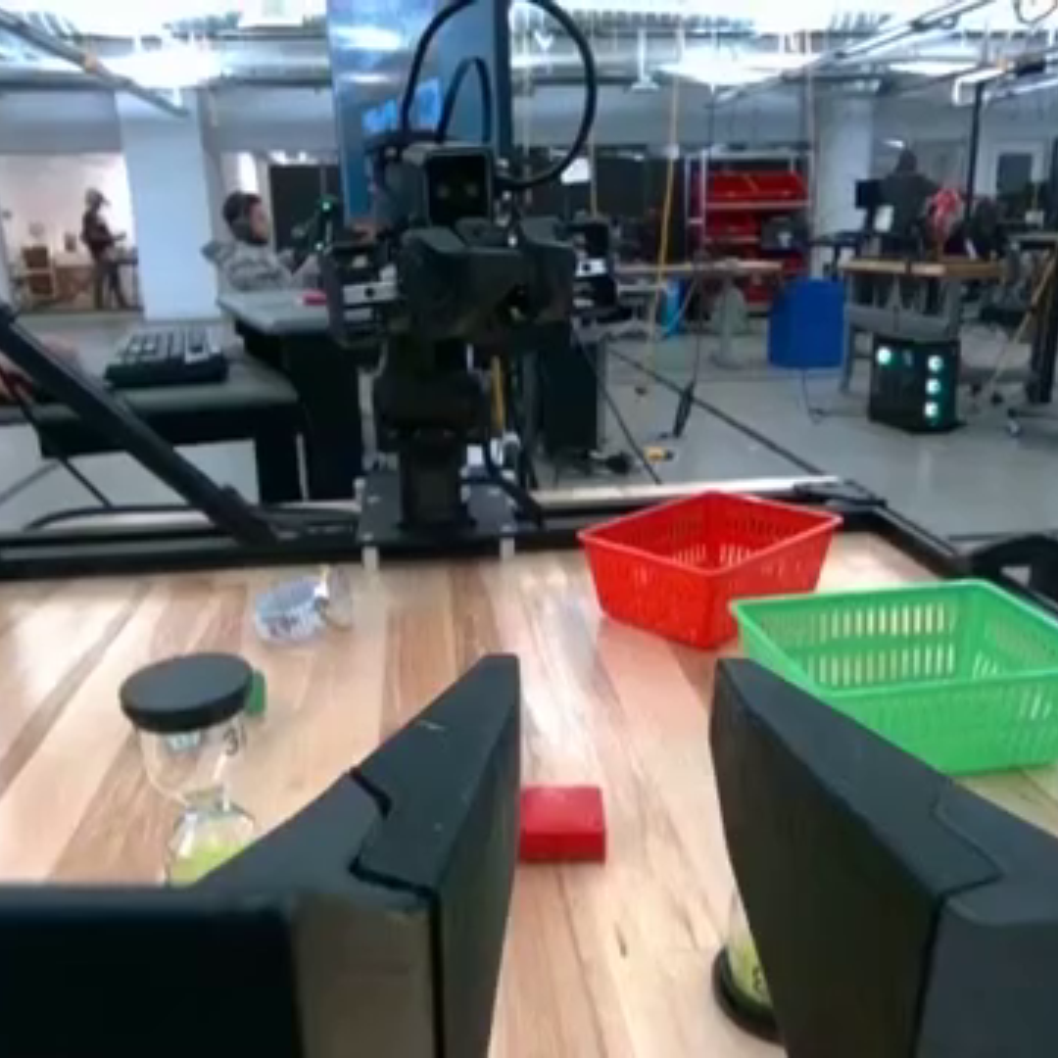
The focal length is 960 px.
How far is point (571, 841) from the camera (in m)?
0.396
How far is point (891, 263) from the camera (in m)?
4.777
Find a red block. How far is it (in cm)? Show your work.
Position in the image: (562, 809)
Edge pixels: (562, 786), (562, 859)
Span in pixels = 859 − 786 = 73 px
True span ≈ 3.3 cm
Distance from the camera = focal length × true span ÷ span in pixels = 960 × 3.3 ÷ 73 = 43.4 cm
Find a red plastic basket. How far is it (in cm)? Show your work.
Position in the image: (674, 592)
Edge pixels: (599, 603), (830, 533)
Span in pixels = √((830 − 599)² + (603 − 533)²) = 241 px
True span ≈ 16.1 cm
Distance from the camera = focal length × true span ÷ span in pixels = 960 × 16.1 ÷ 241 = 64.1 cm
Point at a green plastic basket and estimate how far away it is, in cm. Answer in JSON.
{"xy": [850, 636], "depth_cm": 52.2}
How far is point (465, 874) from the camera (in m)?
0.070
